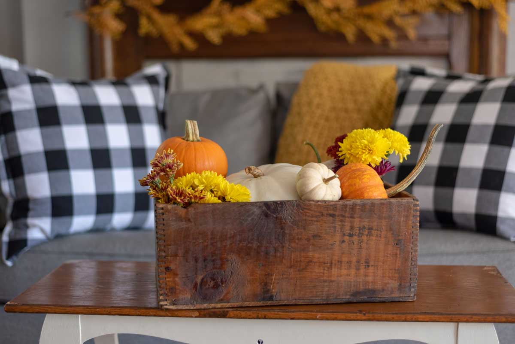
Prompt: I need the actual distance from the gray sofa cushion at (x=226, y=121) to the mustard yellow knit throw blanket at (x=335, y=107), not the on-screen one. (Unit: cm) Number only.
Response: 31.7

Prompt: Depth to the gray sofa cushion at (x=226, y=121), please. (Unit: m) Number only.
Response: 2.326

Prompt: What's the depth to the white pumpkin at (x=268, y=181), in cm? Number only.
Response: 131.8

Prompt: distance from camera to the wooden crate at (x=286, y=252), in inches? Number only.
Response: 49.6

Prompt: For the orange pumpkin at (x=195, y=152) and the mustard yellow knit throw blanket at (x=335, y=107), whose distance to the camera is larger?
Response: mustard yellow knit throw blanket

